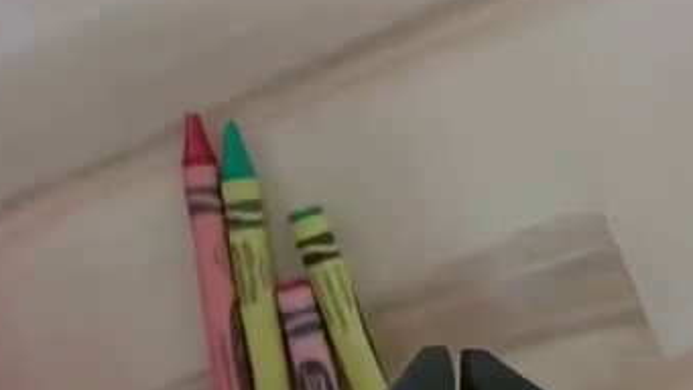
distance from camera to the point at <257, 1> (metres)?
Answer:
Looks like 0.163 metres.
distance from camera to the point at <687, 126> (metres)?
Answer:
Looks like 0.155 metres.
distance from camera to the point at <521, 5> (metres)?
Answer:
Looks like 0.159 metres.
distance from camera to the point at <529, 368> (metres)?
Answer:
Looks like 0.154 metres.
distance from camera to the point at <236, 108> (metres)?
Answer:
Looks like 0.161 metres.
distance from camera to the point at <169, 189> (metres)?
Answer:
Looks like 0.161 metres.
